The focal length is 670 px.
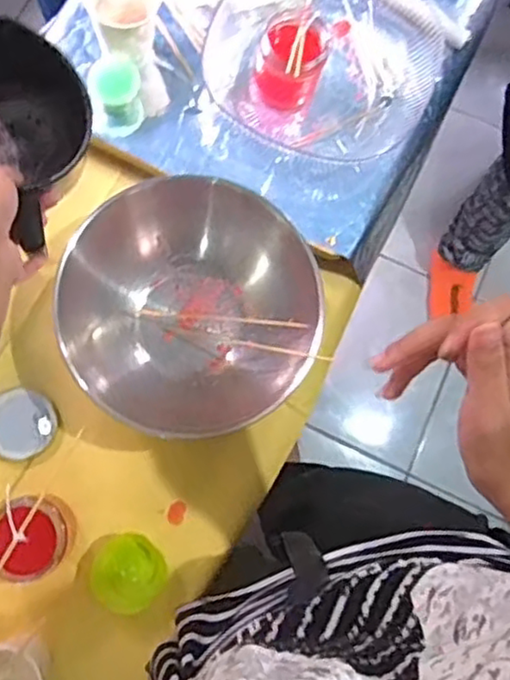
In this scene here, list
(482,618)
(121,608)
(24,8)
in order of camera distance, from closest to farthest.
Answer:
(482,618)
(121,608)
(24,8)

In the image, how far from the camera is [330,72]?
2.397ft

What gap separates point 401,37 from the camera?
0.725 metres

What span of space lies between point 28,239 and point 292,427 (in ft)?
1.059

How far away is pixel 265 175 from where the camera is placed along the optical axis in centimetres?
70.1

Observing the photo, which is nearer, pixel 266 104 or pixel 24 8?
pixel 266 104

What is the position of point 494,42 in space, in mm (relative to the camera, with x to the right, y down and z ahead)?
(603, -747, 1669)

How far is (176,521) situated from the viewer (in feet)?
2.194

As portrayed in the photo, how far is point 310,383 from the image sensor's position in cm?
69.2

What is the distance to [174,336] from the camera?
2.300ft

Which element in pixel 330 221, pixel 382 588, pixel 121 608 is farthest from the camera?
pixel 330 221

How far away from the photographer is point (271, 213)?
2.056 feet

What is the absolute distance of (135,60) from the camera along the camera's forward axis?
0.677m

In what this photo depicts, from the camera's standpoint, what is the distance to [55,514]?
1.951ft

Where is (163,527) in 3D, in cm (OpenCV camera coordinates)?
(-9.0, 18.1, 66.8)

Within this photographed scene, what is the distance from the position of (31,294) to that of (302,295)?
0.281 metres

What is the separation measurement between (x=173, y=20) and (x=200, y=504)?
0.514 meters

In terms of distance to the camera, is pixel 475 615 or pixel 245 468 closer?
pixel 475 615

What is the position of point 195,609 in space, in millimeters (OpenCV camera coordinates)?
(-44, 199, 518)

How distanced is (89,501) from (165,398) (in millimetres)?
136

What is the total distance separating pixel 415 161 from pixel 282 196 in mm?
170

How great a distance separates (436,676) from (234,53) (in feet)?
2.012

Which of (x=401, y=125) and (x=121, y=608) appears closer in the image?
(x=121, y=608)
